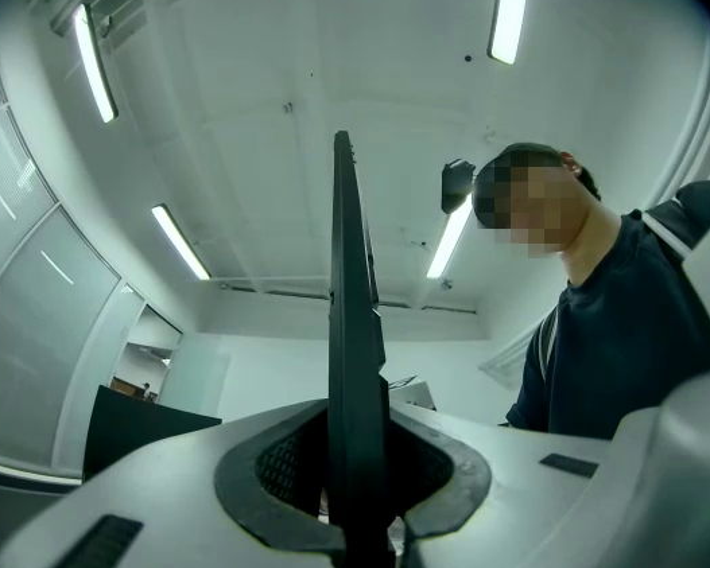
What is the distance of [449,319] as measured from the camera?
148.12 inches

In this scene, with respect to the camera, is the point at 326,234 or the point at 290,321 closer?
the point at 326,234

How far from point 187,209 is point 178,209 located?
0.180 m

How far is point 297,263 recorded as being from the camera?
3200mm

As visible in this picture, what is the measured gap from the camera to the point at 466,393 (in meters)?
2.799

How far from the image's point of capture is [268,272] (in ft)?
10.985

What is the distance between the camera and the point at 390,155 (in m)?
2.077

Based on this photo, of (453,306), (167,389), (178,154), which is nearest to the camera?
(178,154)

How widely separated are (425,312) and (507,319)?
151.8cm

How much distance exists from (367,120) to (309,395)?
342.0cm

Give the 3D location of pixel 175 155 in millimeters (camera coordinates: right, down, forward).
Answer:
(-2179, -1667, 1806)

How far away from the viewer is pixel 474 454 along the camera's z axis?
0.050m

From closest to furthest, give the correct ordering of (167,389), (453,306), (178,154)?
(178,154), (167,389), (453,306)

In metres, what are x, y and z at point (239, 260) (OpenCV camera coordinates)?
(-1.831, -0.402, 2.967)

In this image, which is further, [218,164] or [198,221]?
[198,221]

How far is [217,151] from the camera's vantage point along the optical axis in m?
1.883

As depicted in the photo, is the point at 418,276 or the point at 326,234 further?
the point at 418,276

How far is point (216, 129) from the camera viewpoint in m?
1.706

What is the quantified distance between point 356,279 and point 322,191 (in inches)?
100.83

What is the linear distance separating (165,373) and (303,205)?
356.4cm

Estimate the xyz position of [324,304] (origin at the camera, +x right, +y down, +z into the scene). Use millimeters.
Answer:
(-570, 382, 3701)

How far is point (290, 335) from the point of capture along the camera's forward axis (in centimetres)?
323.3

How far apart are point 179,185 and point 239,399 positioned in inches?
123.90
